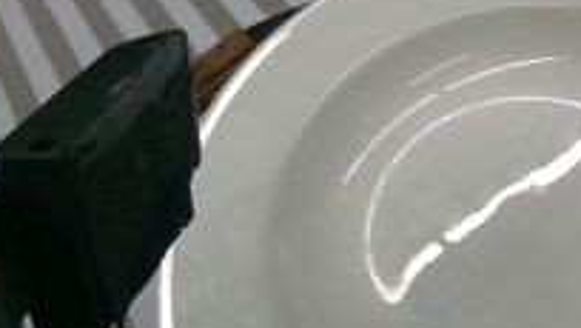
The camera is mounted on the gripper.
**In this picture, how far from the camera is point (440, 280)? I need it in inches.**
The depth is 7.0 in.

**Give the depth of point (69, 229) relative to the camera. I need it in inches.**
3.0 in.

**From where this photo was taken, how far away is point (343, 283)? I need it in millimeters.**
I'd estimate 181 mm.

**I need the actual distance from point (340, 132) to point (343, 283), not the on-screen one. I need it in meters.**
It comes to 0.049 m.

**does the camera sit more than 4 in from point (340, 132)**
yes

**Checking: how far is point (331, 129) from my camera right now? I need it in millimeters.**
Its depth is about 200 mm.

